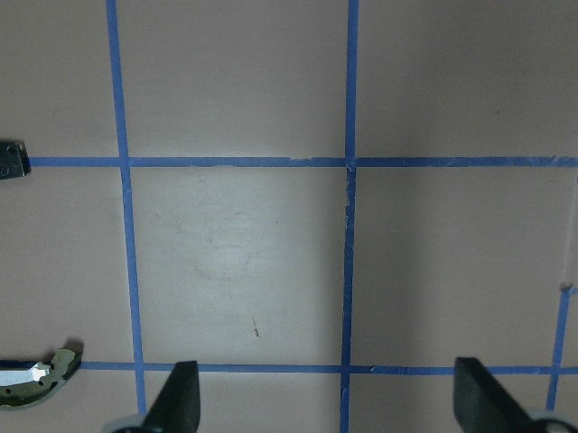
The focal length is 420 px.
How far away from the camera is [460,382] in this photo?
14.0cm

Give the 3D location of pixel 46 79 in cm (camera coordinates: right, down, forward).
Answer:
(-25.4, -14.0, 42.9)

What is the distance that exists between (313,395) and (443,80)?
14.89 inches

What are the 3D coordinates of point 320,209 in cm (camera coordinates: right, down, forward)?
(2.9, -0.6, 45.0)

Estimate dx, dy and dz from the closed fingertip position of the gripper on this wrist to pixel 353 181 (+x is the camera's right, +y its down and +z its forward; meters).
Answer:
(0.052, -0.095, 0.283)

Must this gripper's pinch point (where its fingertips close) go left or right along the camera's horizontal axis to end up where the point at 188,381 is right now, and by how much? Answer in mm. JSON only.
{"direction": "left", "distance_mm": 45}

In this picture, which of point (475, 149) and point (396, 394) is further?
point (396, 394)

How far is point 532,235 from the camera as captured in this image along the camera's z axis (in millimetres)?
450

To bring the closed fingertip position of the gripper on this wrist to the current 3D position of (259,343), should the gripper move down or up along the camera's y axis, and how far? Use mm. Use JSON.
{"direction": "down", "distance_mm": 89}

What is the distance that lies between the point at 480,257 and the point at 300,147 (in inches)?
9.07

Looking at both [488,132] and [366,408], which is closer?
[488,132]

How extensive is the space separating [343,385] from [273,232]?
20.1cm

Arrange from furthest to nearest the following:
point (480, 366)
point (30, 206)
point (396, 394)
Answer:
1. point (396, 394)
2. point (30, 206)
3. point (480, 366)

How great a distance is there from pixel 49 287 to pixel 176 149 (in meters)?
0.219

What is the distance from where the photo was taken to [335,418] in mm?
498

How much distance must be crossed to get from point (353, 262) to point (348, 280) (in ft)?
0.068

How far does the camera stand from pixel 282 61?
1.382 ft

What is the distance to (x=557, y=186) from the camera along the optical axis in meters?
0.439

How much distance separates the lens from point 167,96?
0.430m

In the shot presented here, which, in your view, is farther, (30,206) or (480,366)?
(30,206)

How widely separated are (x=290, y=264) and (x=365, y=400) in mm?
189

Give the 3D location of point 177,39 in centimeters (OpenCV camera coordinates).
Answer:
(-11.6, -17.8, 41.9)

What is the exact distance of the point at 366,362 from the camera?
48.3 centimetres

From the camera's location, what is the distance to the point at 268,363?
486mm

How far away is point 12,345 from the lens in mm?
489

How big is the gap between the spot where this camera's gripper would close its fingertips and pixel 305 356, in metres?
0.340

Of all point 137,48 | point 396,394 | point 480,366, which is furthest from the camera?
point 396,394
